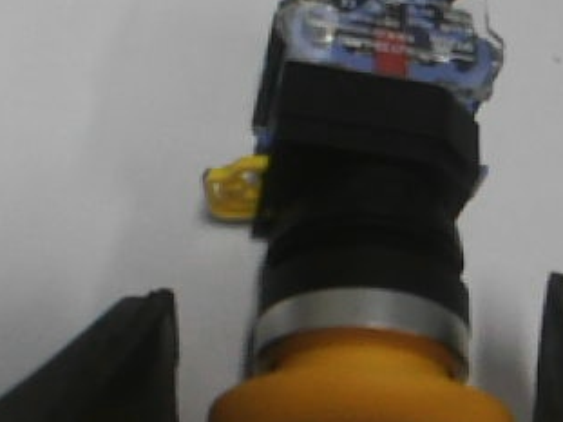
Weighing the surface at (x=102, y=178) against the surface at (x=267, y=185) for camera distance, the nearer is the surface at (x=267, y=185).
Weighing the surface at (x=201, y=84) against the surface at (x=187, y=401) for camera distance, the nearer is the surface at (x=187, y=401).
Measured point to point, the surface at (x=187, y=401) and the surface at (x=102, y=178) are 4.1 centimeters apart.
The depth of the surface at (x=133, y=57) is 16.8 centimeters.
The estimated depth of the surface at (x=190, y=13) from the camera is 17.4 centimeters.
Relative to the camera, the surface at (x=124, y=40) sits at a depth of 16.9 centimeters.
The direct distance between the surface at (x=190, y=13) and the surface at (x=133, y=57) works out to 1.5 centimeters.
